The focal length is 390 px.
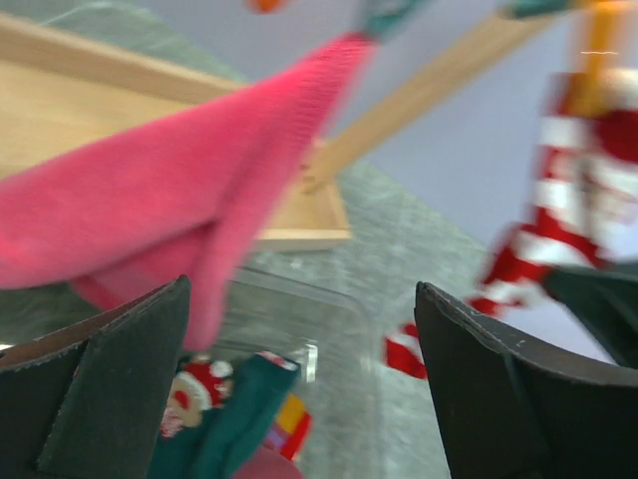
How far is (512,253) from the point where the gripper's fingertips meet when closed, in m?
0.148

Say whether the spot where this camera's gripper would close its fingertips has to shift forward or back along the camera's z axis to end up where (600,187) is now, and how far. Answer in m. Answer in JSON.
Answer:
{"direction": "forward", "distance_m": 0.061}

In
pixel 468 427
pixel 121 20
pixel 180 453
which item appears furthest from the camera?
pixel 121 20

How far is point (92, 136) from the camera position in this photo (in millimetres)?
442

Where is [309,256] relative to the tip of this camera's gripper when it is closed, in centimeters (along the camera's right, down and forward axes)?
(-0.7, 0.5, 45.4)

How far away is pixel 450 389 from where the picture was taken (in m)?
0.109

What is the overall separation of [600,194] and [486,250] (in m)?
0.870

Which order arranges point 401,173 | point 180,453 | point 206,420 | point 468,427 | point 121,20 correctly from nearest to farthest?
point 468,427
point 180,453
point 206,420
point 121,20
point 401,173

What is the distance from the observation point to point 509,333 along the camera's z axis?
93 millimetres

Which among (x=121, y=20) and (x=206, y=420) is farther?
(x=121, y=20)

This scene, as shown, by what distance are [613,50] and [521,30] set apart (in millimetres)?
245

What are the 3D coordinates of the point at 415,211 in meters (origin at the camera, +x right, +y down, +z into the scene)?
(0.214, -0.068, 0.856)

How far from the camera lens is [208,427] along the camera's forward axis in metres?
0.344

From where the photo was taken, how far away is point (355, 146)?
547mm

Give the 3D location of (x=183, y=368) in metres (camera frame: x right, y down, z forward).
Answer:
(-0.136, 0.129, 0.396)

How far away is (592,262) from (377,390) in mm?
423

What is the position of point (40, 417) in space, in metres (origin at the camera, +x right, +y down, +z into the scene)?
(-0.050, 0.032, 0.069)

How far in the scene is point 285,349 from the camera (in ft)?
1.691

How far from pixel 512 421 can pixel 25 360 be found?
0.094 m

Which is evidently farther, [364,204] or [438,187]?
[438,187]

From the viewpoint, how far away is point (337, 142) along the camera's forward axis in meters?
0.572

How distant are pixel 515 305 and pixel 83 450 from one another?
251 millimetres

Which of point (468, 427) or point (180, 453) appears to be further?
point (180, 453)

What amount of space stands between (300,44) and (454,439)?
2.023ft

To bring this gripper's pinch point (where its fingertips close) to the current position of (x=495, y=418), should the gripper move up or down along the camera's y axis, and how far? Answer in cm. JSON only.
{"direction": "down", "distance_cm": 1.9}

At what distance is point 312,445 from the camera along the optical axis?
0.491 metres

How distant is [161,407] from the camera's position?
123 mm
